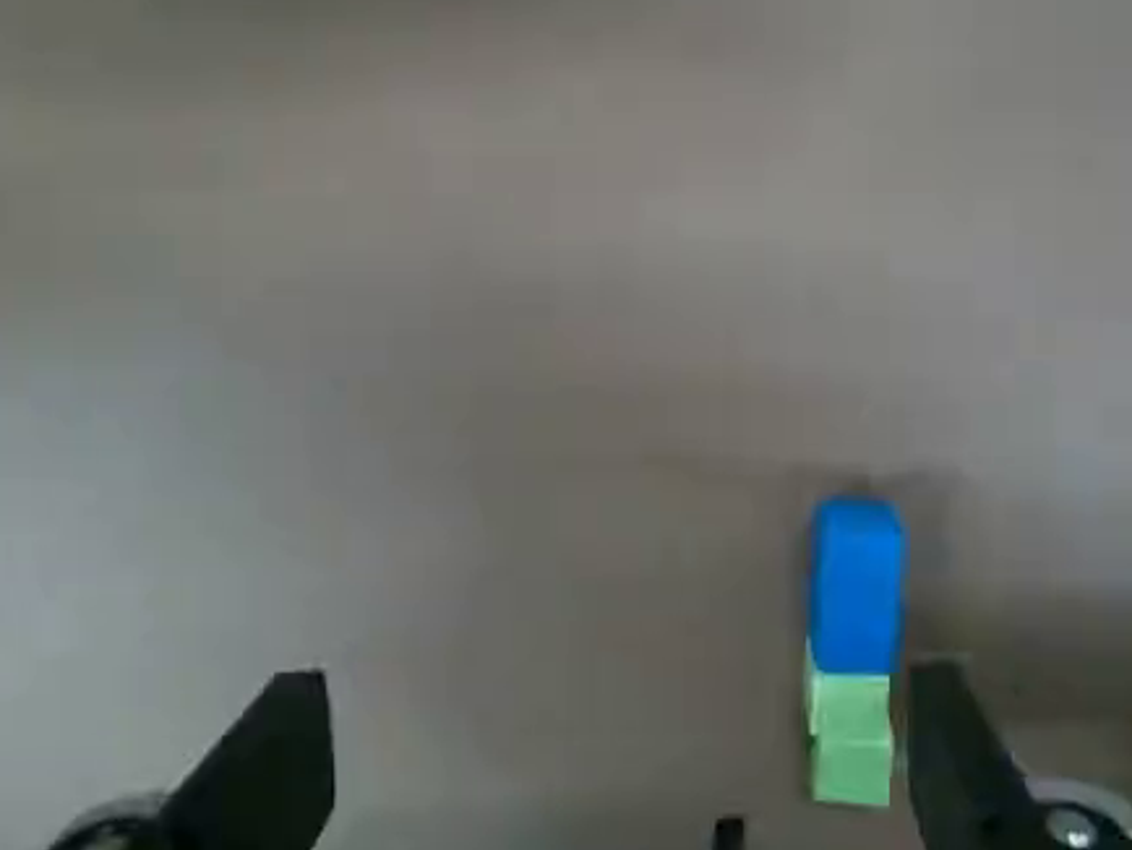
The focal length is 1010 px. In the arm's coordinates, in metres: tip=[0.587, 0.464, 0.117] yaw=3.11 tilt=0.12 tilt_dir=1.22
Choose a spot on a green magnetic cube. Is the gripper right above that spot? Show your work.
Green magnetic cube: at (851, 767)
Going straight down, the gripper lands at: (668, 438)
Offset right in the picture ≈ 0.048 m
Offset up in the picture ≈ -0.082 m
Picture right, in the arm's axes = (cos(yaw), sin(yaw)) = (cos(3.11), sin(3.11)) = (-1.000, 0.032)
Picture up, in the arm's axes = (-sin(yaw), cos(yaw)) = (-0.032, -1.000)
Move = offset right × picture right + offset up × picture up = 0.048 × (-1.000, 0.032) + (-0.082) × (-0.032, -1.000) = (-0.045, 0.084) m
Target = tip + move = (0.587, 0.464) + (-0.045, 0.084) = (0.542, 0.548) m
Length of the move = √((-0.045)² + 0.084²) = 0.095 m
Lined up (within 0.02 m)? 0.095 ≥ 0.02, so no
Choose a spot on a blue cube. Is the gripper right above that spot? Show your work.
Blue cube: at (851, 585)
Going straight down, the gripper lands at: (668, 438)
Offset right in the picture ≈ 0.045 m
Offset up in the picture ≈ -0.028 m
Picture right, in the arm's axes = (cos(yaw), sin(yaw)) = (cos(3.11), sin(3.11)) = (-1.000, 0.032)
Picture up, in the arm's axes = (-sin(yaw), cos(yaw)) = (-0.032, -1.000)
Move = offset right × picture right + offset up × picture up = 0.045 × (-1.000, 0.032) + (-0.028) × (-0.032, -1.000) = (-0.044, 0.029) m
Target = tip + move = (0.587, 0.464) + (-0.044, 0.029) = (0.543, 0.493) m
Length of the move = √((-0.044)² + 0.029²) = 0.053 m
Lined up (within 0.02 m)? 0.053 ≥ 0.02, so no
